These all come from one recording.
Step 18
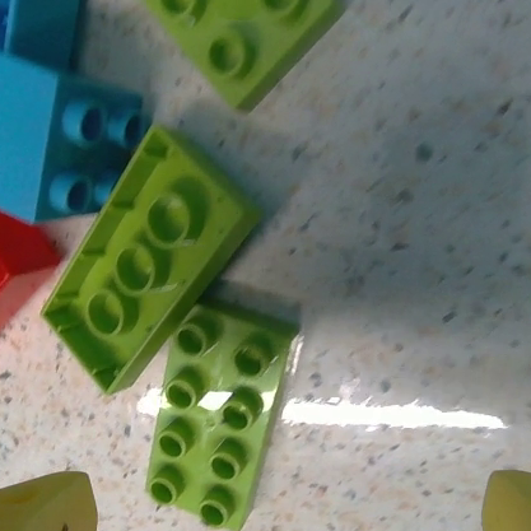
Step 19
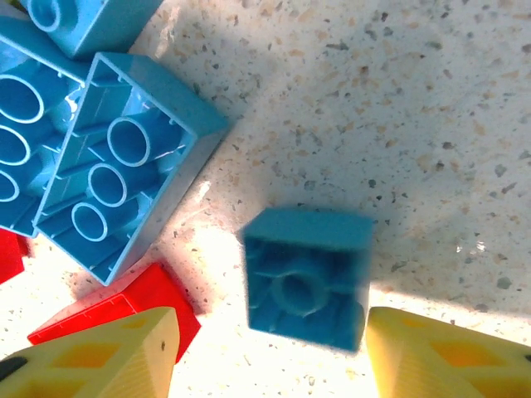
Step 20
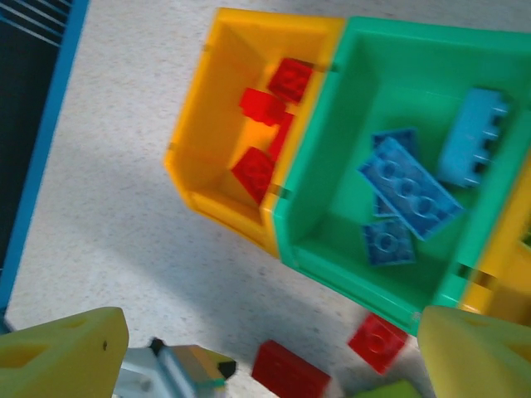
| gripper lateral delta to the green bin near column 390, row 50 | Right 78 mm. |
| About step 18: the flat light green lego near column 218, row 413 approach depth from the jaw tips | 41 mm. |
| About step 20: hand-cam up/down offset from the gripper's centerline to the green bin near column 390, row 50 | Up 68 mm. |
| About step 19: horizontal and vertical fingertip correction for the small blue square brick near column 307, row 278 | Right 9 mm, then up 20 mm. |
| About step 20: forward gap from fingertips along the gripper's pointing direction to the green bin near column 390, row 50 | 165 mm. |
